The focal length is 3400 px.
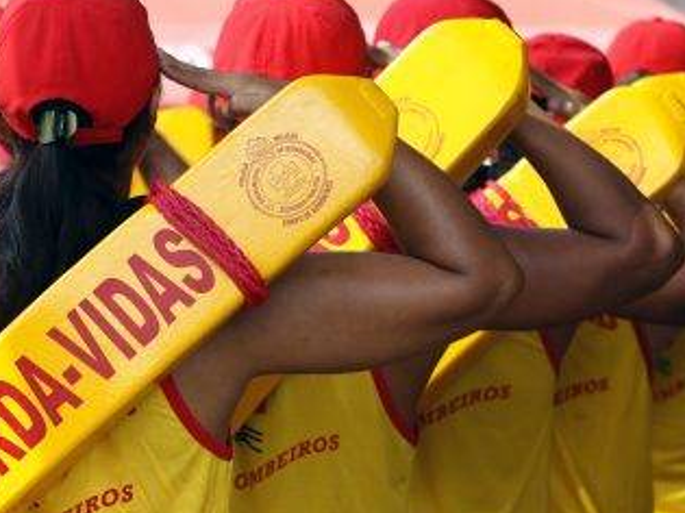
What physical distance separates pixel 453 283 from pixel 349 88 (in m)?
0.34

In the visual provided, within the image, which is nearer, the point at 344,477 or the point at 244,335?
the point at 244,335

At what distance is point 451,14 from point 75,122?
239cm

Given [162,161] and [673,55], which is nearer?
[162,161]

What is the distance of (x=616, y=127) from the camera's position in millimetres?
6783

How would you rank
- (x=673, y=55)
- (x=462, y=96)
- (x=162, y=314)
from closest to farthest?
(x=162, y=314) < (x=462, y=96) < (x=673, y=55)

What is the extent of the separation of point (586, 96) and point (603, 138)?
1.23m

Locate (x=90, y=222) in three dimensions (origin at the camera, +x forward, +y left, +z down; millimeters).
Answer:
(4909, 365, -49)

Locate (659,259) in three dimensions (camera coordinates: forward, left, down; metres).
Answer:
(5.75, -0.53, 0.01)

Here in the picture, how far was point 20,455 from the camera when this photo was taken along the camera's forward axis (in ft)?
15.8

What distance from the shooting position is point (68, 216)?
4888mm

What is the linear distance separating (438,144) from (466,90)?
0.11 metres

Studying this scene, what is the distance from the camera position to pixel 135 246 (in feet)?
15.9

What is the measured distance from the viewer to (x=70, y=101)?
4.87 metres

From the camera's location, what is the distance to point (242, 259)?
485 centimetres

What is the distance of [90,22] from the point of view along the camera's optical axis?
4919mm

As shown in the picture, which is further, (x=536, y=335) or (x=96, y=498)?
(x=536, y=335)

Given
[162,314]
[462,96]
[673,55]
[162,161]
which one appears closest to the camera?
[162,314]

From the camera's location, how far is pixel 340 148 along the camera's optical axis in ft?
16.0

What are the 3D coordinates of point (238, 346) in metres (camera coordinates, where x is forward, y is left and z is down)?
(4.94, 0.15, 0.13)

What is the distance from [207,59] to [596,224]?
21.7 ft

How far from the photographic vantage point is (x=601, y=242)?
570 centimetres

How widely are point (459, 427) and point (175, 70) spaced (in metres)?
1.68
